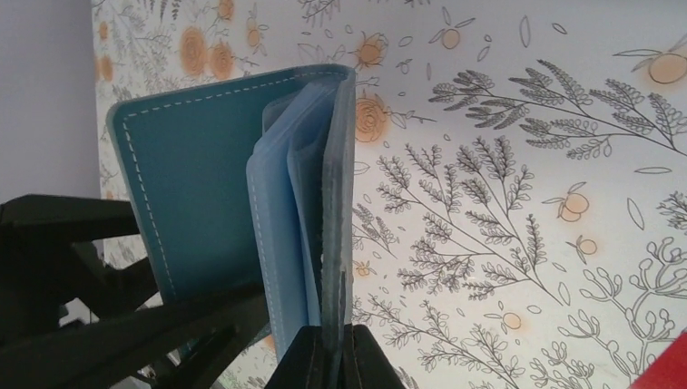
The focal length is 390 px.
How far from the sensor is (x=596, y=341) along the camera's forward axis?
7.17 inches

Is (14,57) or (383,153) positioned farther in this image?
(14,57)

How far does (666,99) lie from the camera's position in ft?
0.50

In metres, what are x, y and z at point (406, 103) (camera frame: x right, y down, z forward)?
(0.035, -0.051, 0.220)

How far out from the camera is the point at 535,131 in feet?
0.60

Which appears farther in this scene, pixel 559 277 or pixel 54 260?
pixel 559 277

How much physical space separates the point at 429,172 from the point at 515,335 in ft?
0.32

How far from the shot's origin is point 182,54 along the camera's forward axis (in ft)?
1.12

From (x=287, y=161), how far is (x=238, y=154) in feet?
0.10

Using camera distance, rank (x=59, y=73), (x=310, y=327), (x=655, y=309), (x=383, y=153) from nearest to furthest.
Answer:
(x=310, y=327)
(x=655, y=309)
(x=383, y=153)
(x=59, y=73)

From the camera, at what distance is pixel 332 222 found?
84mm

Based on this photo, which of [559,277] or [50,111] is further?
[50,111]

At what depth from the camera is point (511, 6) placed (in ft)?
0.59

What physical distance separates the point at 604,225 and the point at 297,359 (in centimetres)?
16.0

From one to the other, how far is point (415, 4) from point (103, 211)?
0.18m

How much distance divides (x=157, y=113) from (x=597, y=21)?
0.561ft

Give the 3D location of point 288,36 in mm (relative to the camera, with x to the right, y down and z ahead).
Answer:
(-38, -106, 263)

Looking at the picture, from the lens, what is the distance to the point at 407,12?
0.21 metres

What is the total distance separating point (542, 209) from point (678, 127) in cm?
5.8

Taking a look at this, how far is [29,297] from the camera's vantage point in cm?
13.3

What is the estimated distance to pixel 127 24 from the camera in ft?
1.28

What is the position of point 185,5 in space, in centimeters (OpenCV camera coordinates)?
(-13.3, -15.8, 32.6)

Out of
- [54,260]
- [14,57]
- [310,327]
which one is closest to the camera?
[310,327]
